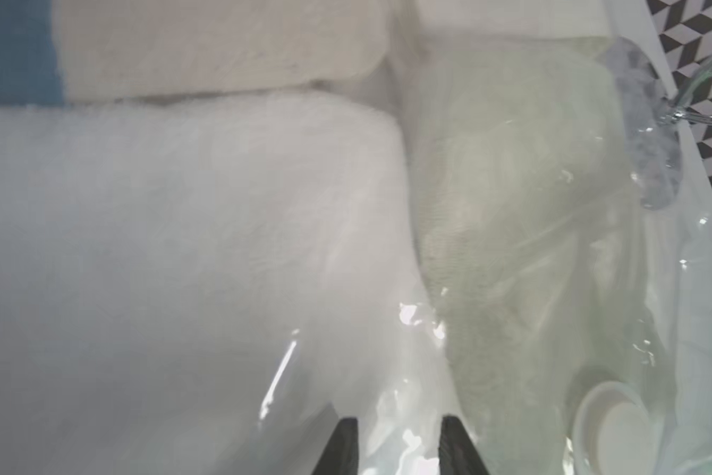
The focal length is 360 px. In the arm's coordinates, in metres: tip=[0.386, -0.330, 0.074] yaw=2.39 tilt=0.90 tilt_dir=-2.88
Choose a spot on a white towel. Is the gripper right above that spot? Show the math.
White towel: pixel (117, 240)
Where the gripper would land: (333, 401)
Error right in the image ≈ -0.063 m
Error up in the image ≈ 0.042 m
Image right, in the arm's axes = (cos(yaw), sin(yaw)) = (cos(2.39), sin(2.39)) = (-0.731, 0.683)
Image up, in the arm's axes = (-sin(yaw), cos(yaw)) = (-0.683, -0.731)
Move = error right × image right + error up × image up = -0.063 × (-0.731, 0.683) + 0.042 × (-0.683, -0.731) = (0.017, -0.074) m
Goal = tip + move = (0.386, -0.330) + (0.017, -0.074) = (0.403, -0.404) m
Distance to move = √(0.017² + (-0.074)²) = 0.076 m
Lined up (within 0.02 m)? 0.076 ≥ 0.02, so no
